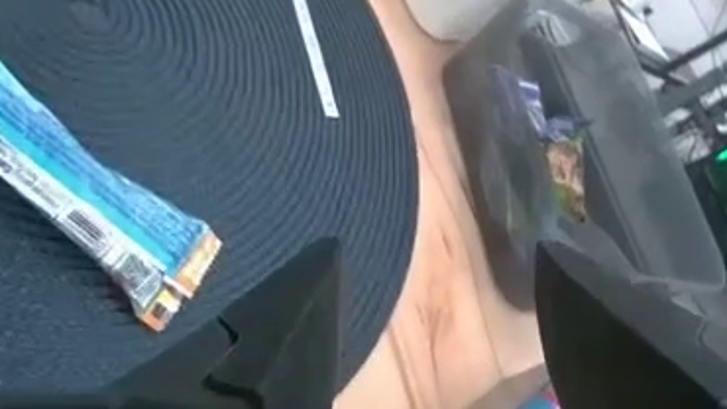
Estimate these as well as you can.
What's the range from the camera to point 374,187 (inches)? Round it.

13 inches

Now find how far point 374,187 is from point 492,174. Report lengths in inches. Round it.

3 inches

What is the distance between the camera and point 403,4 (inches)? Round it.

17 inches

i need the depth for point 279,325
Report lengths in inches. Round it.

3 inches

